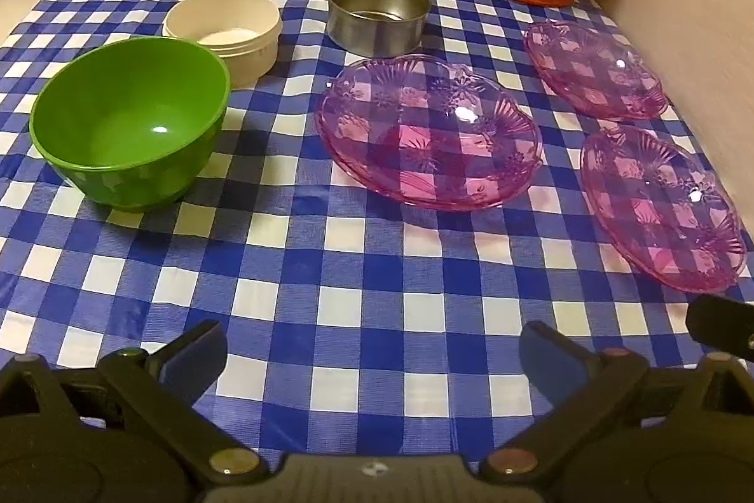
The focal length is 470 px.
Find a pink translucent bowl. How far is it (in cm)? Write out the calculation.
Location: (426, 133)
Edge pixels: (320, 103), (540, 162)
Size in pixels = sqrt((540 - 320)**2 + (162 - 103)**2) = 228 px
Physical size ~ 18.6 cm
Distance = focal length * physical size / size in pixels = 470 * 18.6 / 228 = 38.3 cm
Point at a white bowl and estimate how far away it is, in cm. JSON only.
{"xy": [239, 27], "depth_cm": 46.8}
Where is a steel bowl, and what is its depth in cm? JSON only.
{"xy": [387, 23], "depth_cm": 44.7}
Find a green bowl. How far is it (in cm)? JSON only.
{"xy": [130, 118], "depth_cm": 34.7}
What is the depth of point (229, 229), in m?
0.326
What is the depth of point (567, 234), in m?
0.361
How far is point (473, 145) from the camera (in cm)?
41.0
